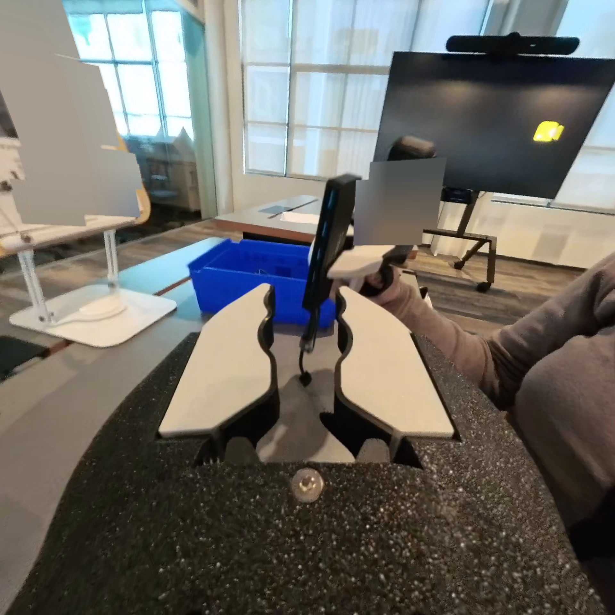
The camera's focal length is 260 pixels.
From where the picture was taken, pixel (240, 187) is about 170.2 inches away.
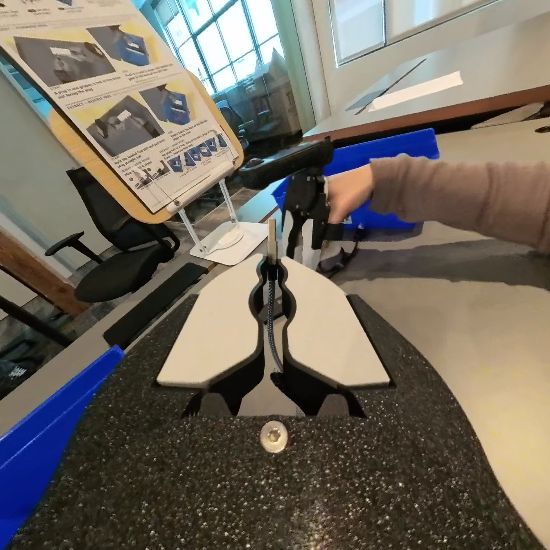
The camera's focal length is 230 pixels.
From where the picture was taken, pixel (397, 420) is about 2.2 inches away.
